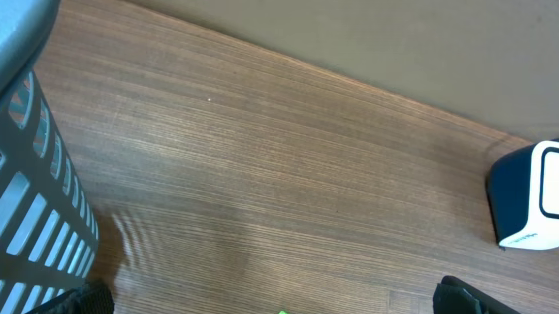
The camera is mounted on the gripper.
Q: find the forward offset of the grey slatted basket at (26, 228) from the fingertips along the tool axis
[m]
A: About 0.048m along the axis.
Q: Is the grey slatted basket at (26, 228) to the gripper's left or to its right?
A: For the grey slatted basket at (26, 228), it's left.
